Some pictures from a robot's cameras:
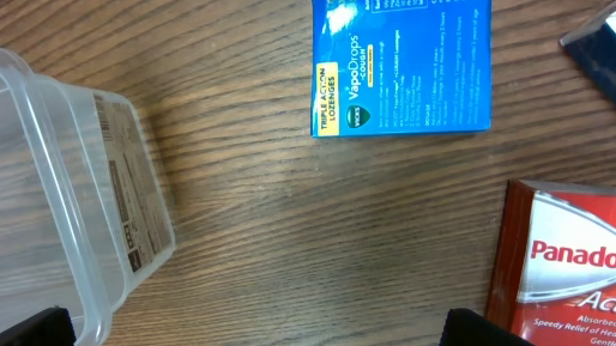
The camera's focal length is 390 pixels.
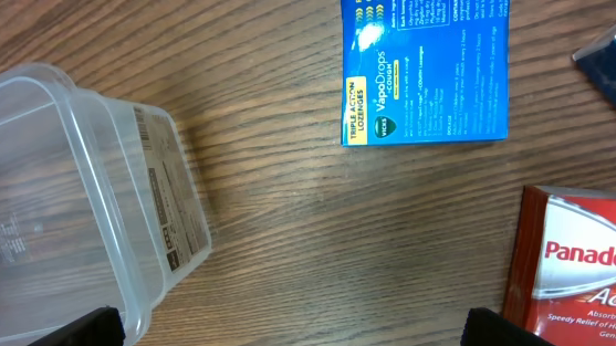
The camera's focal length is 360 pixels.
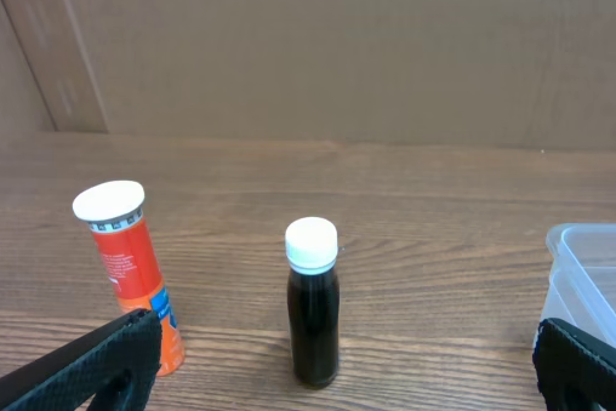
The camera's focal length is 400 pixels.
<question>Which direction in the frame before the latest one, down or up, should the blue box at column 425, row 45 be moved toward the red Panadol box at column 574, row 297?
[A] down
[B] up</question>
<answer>[A] down</answer>
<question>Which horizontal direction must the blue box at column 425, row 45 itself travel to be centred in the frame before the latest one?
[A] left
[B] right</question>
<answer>[A] left</answer>
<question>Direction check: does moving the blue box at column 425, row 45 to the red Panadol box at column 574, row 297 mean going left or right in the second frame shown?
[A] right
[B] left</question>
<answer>[A] right</answer>
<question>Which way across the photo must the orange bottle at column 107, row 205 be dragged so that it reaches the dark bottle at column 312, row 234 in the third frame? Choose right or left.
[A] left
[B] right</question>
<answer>[B] right</answer>
